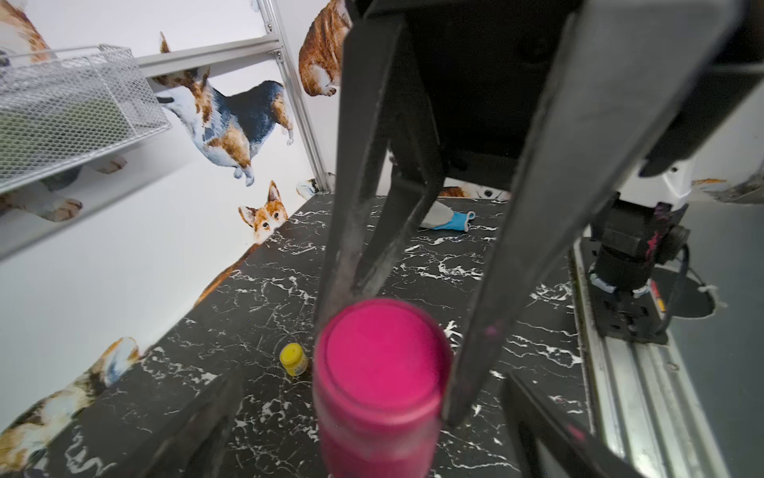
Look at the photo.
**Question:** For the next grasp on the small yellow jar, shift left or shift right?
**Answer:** Left.

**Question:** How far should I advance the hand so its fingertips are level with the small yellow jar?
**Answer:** 21.0 centimeters.

